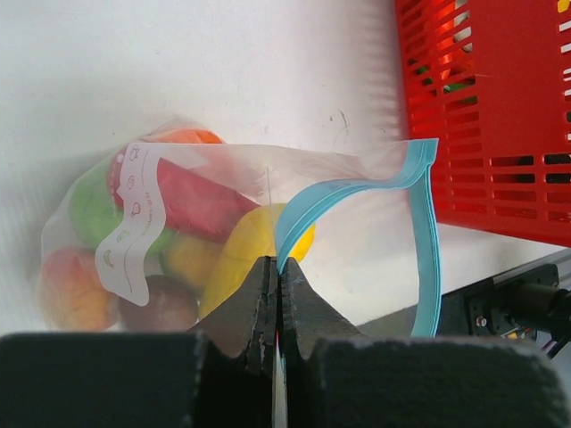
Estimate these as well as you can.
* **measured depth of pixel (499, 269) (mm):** 511
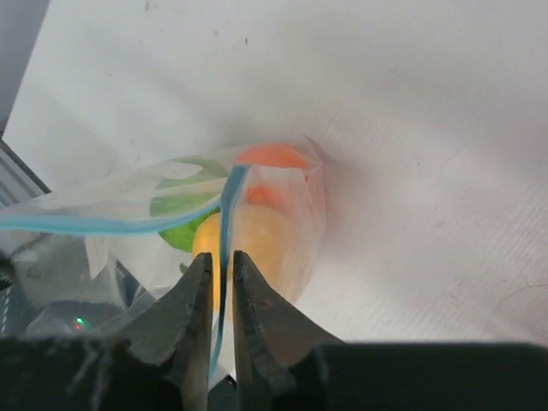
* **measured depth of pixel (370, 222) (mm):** 350
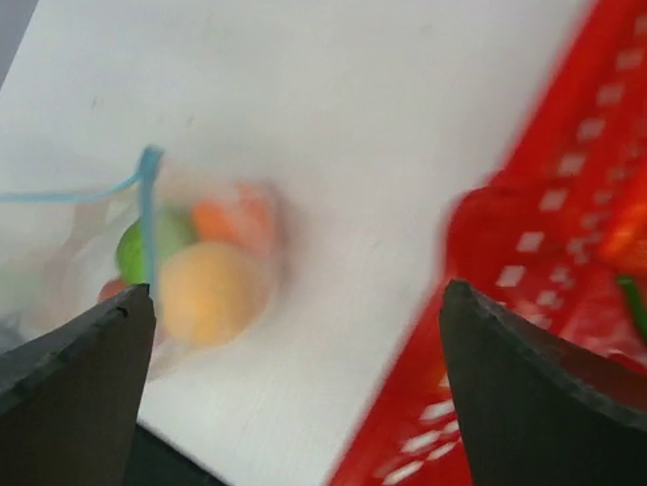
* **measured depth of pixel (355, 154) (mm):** 492
